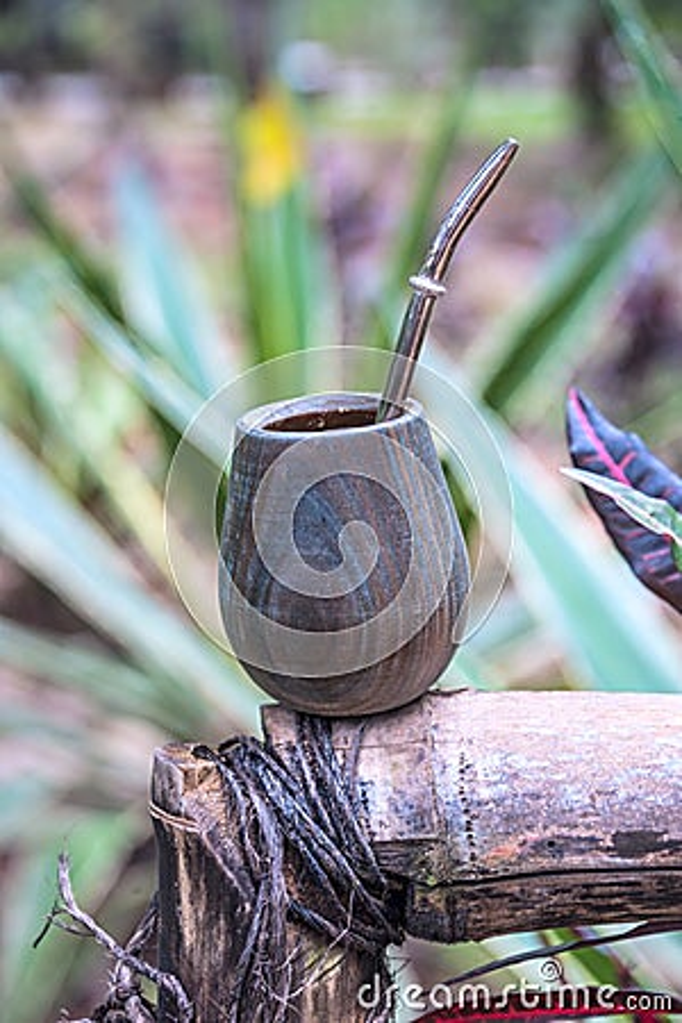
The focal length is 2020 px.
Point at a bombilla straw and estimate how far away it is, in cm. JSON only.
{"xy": [437, 273], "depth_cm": 64.5}
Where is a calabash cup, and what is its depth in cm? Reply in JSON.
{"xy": [339, 555], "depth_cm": 64.2}
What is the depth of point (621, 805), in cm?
63.4
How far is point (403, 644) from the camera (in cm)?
65.0
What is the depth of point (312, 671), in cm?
65.3
